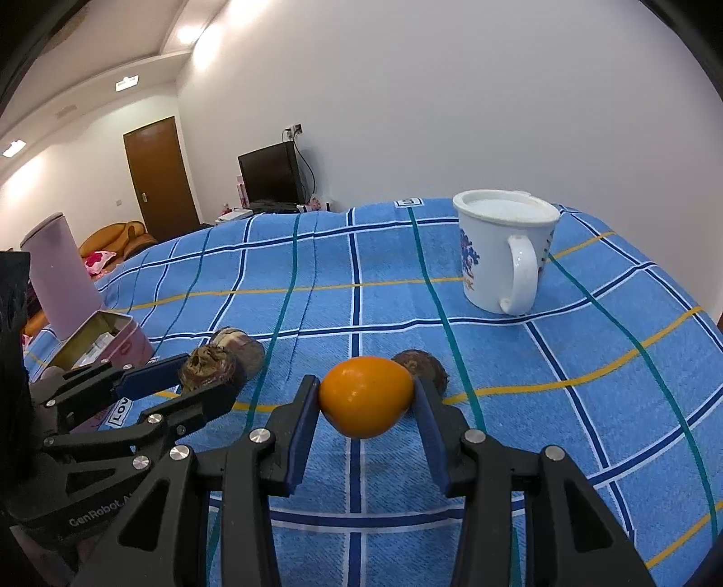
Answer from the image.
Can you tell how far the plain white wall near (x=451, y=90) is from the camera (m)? 0.845 m
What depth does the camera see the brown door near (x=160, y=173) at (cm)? 288.4 cm
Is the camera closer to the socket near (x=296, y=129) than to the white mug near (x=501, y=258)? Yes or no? no
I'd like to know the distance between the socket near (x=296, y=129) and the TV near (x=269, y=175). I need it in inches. 15.6 in
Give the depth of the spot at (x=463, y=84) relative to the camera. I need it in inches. 31.3 in
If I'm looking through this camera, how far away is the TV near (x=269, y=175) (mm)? 1733 mm
